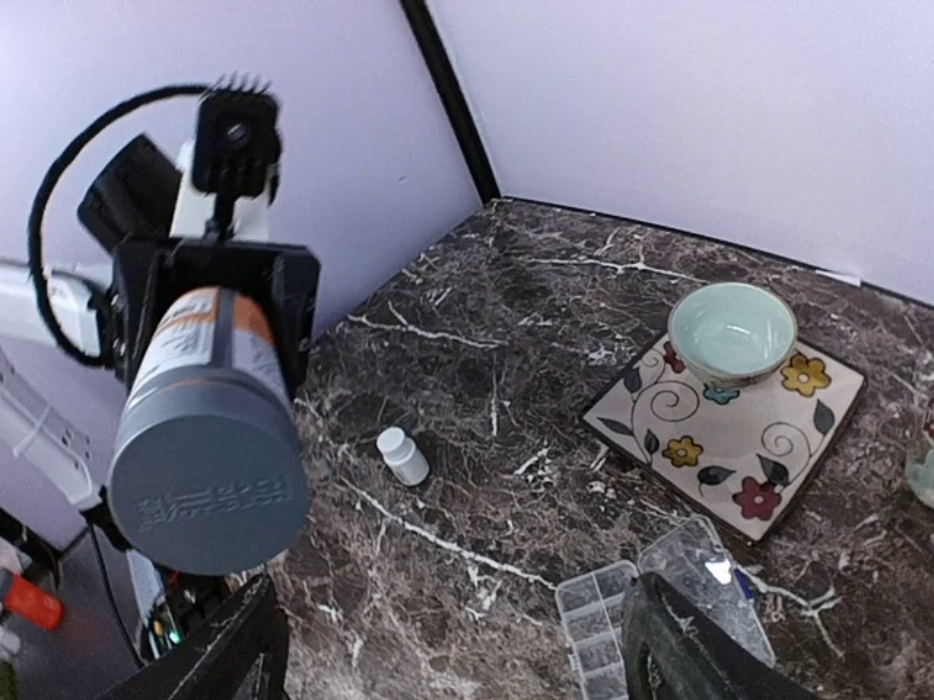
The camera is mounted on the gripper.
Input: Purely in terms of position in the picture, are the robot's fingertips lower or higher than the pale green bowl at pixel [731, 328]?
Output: lower
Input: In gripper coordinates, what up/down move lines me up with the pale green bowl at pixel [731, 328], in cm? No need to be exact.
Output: down 8 cm
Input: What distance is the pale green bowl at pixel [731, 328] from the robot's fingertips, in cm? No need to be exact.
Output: 43 cm
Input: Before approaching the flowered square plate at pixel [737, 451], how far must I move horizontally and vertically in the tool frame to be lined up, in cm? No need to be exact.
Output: right 24 cm, then down 15 cm
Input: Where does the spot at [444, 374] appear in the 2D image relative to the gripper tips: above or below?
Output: above
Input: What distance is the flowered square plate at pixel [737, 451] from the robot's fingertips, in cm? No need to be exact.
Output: 37 cm
